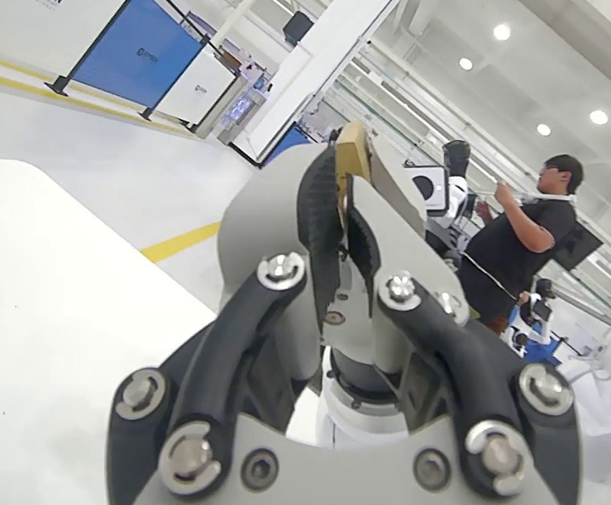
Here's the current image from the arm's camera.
Could you estimate how far point 129,8 is from the camera? Report lengths in metres. Just the number.
3.10
Please give distance of point 42,3 from point 69,401. Report lengths in metres. Just the number.
3.09
Depth of point 29,135 from the viewer? Report lengths in metres. Just the number.
2.24
In this image, which is closer: point 69,401 or point 74,6?
point 69,401
